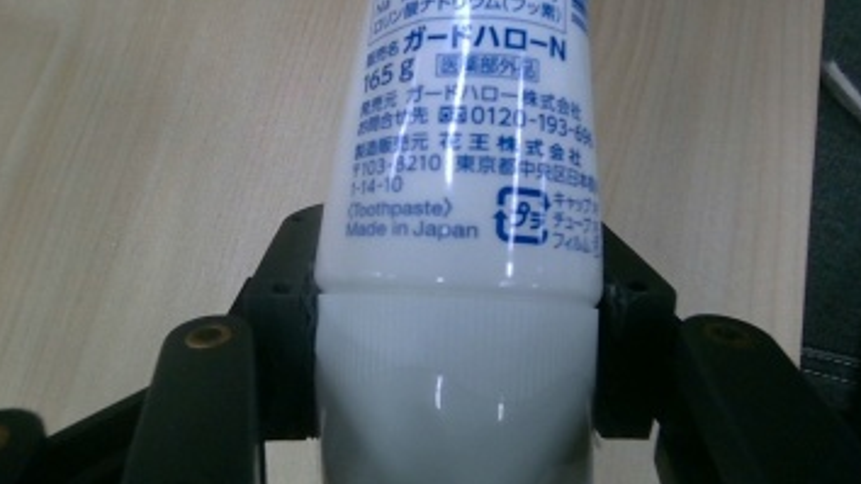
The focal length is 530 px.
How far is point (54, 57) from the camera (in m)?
0.161
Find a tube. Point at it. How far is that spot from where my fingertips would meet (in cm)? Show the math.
Where the fingertips would meet: pixel (432, 246), depth ≈ 11.4 cm
Tube: pixel (460, 261), depth ≈ 5.7 cm
Forward = object depth - fingertip depth = 5.7 - 11.4 = -5.7 cm
Right of the fingertips ≈ -0.2 cm
Down from the fingertips ≈ -0.2 cm
Total distance = √(forward² + right² + down²) = √((-5.7)² + (-0.2)² + (-0.2)²) = 5.7 cm
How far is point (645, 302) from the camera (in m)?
0.070
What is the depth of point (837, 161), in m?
0.214
